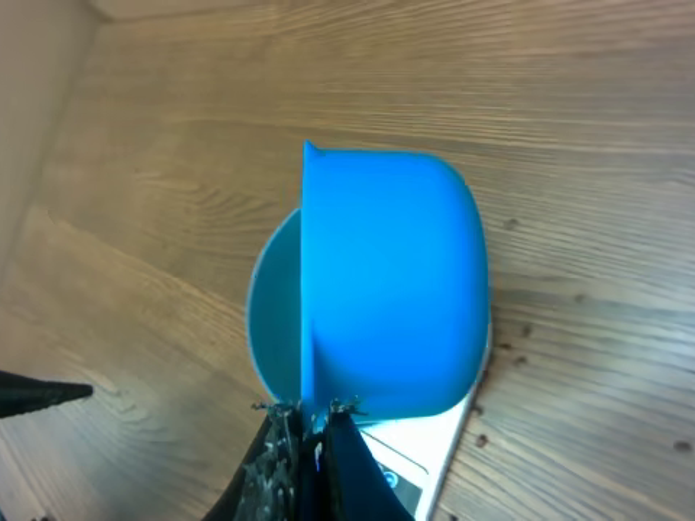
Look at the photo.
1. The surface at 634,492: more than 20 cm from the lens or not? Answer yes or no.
yes
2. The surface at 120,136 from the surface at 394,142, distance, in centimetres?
50.0 cm
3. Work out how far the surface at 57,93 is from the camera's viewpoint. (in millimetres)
852 mm
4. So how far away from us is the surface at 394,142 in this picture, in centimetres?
45.1 cm
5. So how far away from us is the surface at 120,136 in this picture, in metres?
0.728 m
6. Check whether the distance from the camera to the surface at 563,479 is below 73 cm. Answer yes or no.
yes
